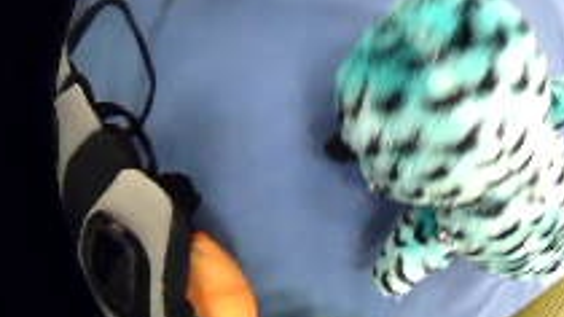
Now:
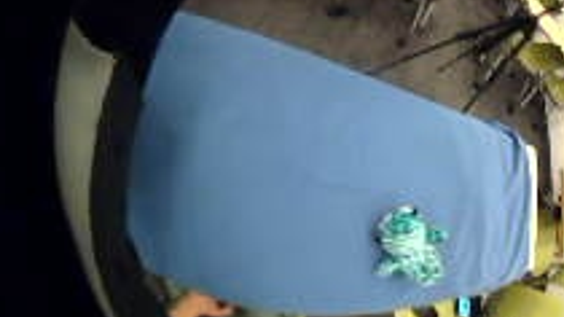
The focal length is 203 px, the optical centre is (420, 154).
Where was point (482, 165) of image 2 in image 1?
out of view
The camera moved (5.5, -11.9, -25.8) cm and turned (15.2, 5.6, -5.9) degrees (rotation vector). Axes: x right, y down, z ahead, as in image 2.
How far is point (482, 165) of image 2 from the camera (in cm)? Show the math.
In image 1: out of view, so can't triangulate
Estimated depth ≈ 51.4 cm
